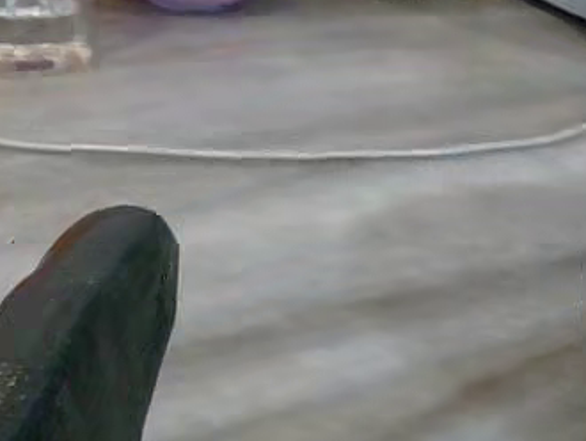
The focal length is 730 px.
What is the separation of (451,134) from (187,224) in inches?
5.99

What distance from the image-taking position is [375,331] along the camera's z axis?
223mm

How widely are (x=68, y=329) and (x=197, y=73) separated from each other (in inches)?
13.17

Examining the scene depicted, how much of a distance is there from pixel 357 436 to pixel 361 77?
26.2 cm

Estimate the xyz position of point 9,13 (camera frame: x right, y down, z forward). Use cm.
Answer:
(-13.7, -10.1, 36.2)

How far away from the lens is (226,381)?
0.202 meters

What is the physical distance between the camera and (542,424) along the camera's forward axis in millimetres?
194

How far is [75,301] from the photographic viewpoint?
75mm

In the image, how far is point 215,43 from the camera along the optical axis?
435 millimetres

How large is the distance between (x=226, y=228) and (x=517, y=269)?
107 millimetres

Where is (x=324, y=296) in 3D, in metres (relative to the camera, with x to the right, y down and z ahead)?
(0.011, 0.025, 0.236)

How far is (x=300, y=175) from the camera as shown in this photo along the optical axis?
0.304 m

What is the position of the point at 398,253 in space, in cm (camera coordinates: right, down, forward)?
(3.9, 1.2, 26.0)

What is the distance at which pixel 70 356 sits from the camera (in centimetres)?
6.9

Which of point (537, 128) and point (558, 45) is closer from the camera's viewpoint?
point (537, 128)

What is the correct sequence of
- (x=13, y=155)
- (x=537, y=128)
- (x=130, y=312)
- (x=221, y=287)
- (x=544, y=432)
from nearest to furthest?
(x=130, y=312) → (x=544, y=432) → (x=221, y=287) → (x=13, y=155) → (x=537, y=128)

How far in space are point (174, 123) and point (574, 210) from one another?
18.3cm

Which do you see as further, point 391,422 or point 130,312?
point 391,422

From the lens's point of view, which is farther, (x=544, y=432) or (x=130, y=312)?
(x=544, y=432)

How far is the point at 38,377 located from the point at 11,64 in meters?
0.340

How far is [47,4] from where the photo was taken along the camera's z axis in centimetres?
36.7

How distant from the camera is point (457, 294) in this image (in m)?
0.241

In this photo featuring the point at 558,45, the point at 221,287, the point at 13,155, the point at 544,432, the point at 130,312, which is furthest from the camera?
the point at 558,45
